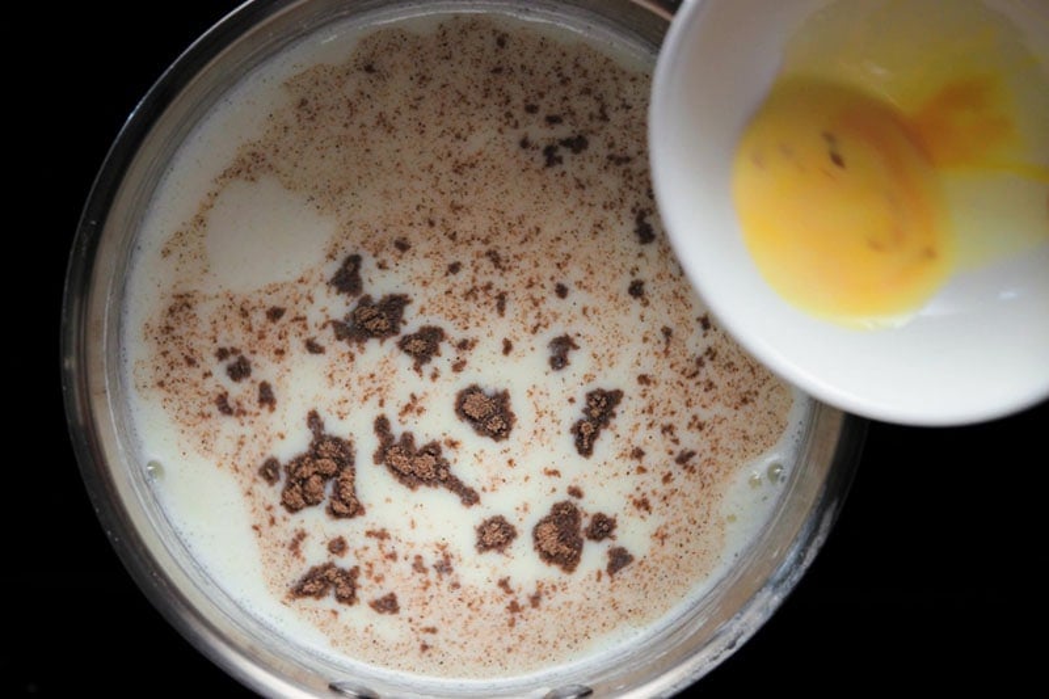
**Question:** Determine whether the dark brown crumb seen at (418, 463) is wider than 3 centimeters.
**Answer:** No.

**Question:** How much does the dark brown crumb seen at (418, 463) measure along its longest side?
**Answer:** About 3.0 centimeters.

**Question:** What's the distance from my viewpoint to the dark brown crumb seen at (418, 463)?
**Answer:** About 44.4 centimeters.

